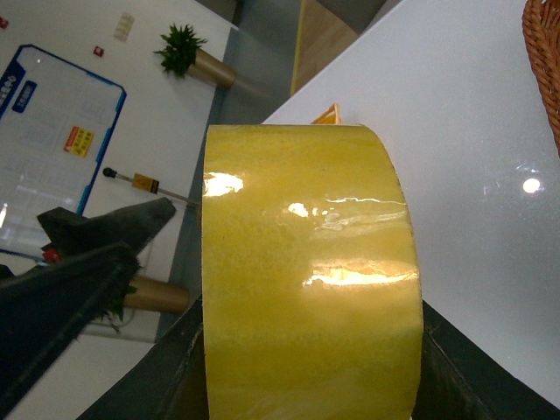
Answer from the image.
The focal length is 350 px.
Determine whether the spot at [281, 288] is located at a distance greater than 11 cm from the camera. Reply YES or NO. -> NO
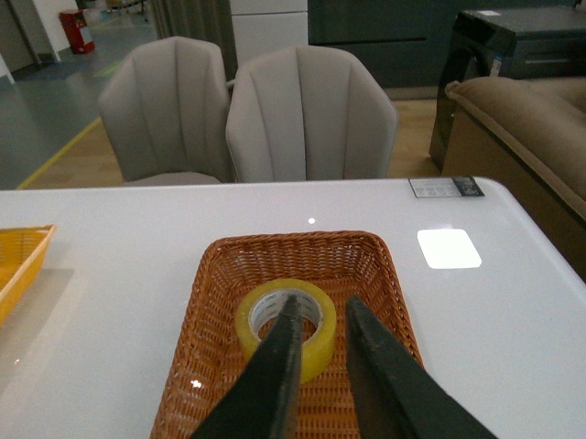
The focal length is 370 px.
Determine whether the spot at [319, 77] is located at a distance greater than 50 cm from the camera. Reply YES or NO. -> YES
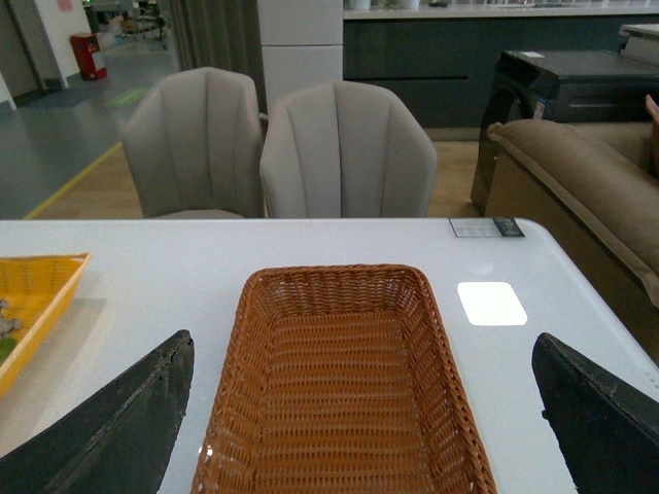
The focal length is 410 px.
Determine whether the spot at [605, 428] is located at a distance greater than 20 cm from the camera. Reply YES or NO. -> NO
